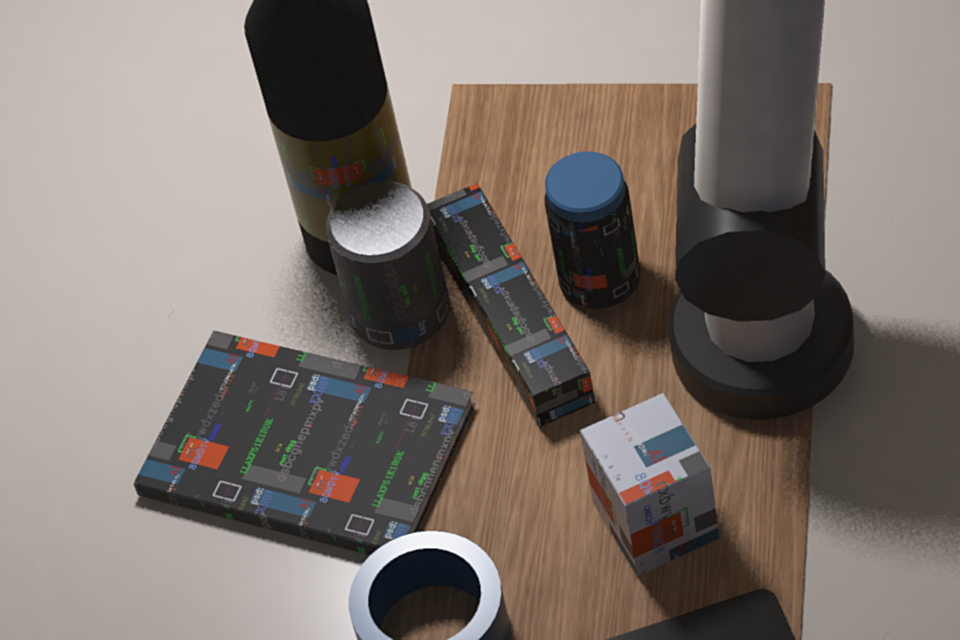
Report the depth value at the book seen at <305, 444>. Roughly is fine. Use a full sentence.
From the viewpoint of this photo, the book seen at <305, 444> is 2.1m away.

What's the depth of the can seen at <388, 265> in this frame? Roughly is fine. Use a full sentence.
The camera is separated from the can seen at <388, 265> by 2.1m.

What's the camera depth reading for the jar seen at <592, 230>? Roughly is fine. Use a full sentence.
The distance between the lens and the jar seen at <592, 230> is 2.1m.

